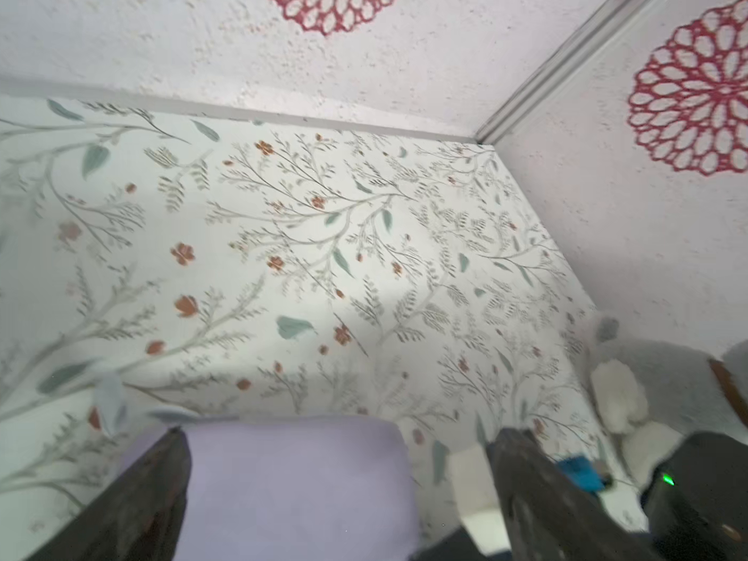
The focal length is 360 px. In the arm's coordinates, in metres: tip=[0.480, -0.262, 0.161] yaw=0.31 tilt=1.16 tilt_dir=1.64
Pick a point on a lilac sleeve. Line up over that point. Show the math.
Lilac sleeve: pixel (297, 486)
Going straight down, the gripper lands at: (230, 485)
Gap right in the picture: about 0.037 m
Gap up in the picture: about 0.001 m
Picture right, in the arm's axes = (cos(yaw), sin(yaw)) = (cos(0.31), sin(0.31)) = (0.952, 0.305)
Picture up, in the arm's axes = (-sin(yaw), cos(yaw)) = (-0.305, 0.952)
Move = gap right * picture right + gap up * picture up = 0.037 * (0.952, 0.305) + 0.001 * (-0.305, 0.952) = (0.035, 0.012) m
New position = tip + move = (0.480, -0.262) + (0.035, 0.012) = (0.515, -0.250) m
Length of the move = sqrt(0.035^2 + 0.012^2) = 0.037 m
Lined up to begin with (within 0.02 m)? 0.037 >= 0.02, so no
